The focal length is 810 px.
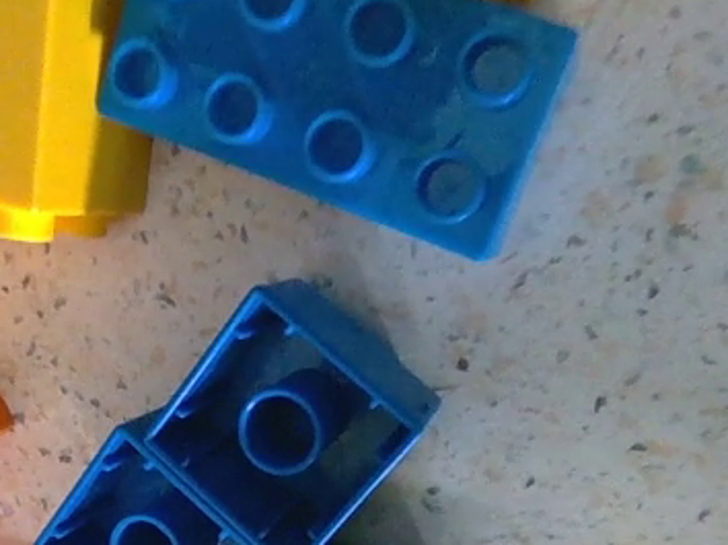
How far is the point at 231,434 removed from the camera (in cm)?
12.7

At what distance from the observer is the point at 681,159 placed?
12.3 cm

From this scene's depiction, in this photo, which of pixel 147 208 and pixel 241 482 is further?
pixel 147 208

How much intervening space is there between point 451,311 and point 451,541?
1.55 inches

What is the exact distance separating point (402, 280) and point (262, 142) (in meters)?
0.03

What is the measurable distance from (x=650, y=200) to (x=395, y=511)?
64mm

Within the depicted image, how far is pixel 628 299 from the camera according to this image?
0.411 ft

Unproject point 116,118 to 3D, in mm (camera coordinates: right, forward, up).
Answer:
(-38, 123, 23)

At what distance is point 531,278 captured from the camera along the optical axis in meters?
0.13

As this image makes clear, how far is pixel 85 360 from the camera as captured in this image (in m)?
0.15

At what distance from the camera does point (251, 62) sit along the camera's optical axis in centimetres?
11.6

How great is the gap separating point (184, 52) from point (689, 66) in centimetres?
7.2

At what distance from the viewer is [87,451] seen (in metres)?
0.15

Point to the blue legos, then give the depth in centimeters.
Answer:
[284, 418], 12.2 centimeters

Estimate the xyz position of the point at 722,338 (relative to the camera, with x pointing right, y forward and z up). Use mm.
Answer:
(53, 122, -10)

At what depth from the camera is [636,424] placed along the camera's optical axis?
126mm
